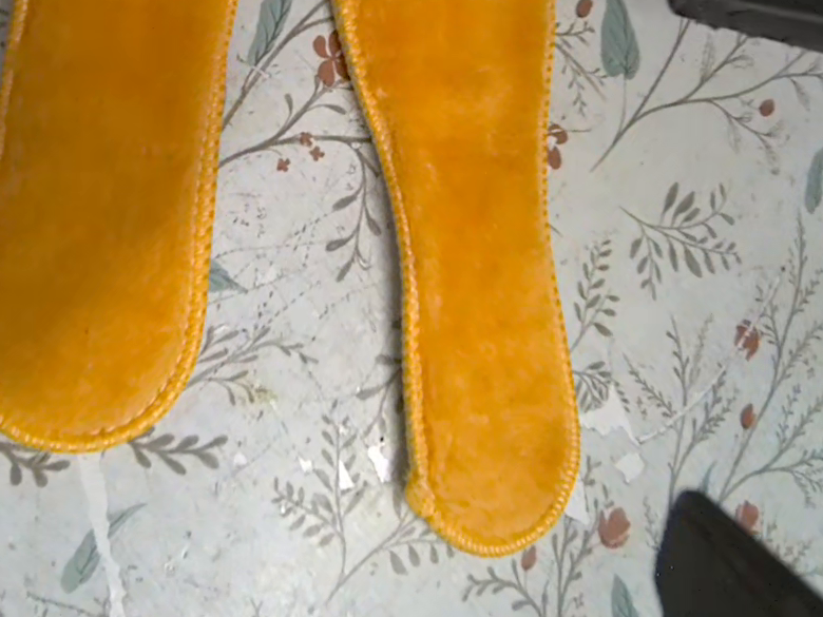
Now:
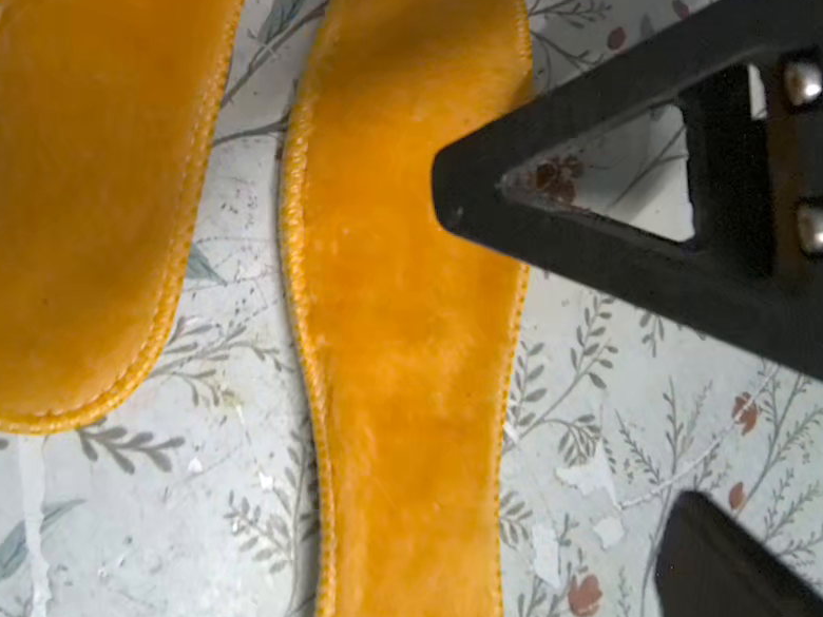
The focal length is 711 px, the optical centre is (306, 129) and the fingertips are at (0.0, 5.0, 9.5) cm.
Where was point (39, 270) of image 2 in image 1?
[77, 305]
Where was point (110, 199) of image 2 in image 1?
[133, 232]
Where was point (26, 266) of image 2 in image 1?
[65, 303]
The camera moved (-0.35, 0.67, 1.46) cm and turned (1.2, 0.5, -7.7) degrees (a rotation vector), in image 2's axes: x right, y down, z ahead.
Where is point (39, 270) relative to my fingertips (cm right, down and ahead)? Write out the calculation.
Match in image 1: (77, 305)
Lens distortion: small, but non-square pixels can throw off triangulation
Depth by eye: about 15.7 cm
Right of the camera: about -5.9 cm
Down from the camera: about 2.9 cm
Offset = (right, down, depth) - fingertips = (-5.9, 2.9, 15.7) - (0.0, 5.0, 9.5) = (-5.9, -2.1, 6.2) cm
Is that point where the fingertips would close? no
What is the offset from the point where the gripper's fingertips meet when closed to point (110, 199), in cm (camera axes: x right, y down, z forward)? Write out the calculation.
Match in image 1: (133, 232)
Lens distortion: small, but non-square pixels can throw off triangulation
Depth by eye: about 16.3 cm
Right of the camera = (x - centre x) * depth / focal length = (110 - 306) * 16.3 / 711 = -4.5 cm
Down from the camera = (y - centre y) * depth / focal length = (199 - 129) * 16.3 / 711 = 1.6 cm
Offset = (right, down, depth) - fingertips = (-4.5, 1.6, 16.3) - (0.0, 5.0, 9.5) = (-4.5, -3.4, 6.8) cm
Is that point where the fingertips would close? no
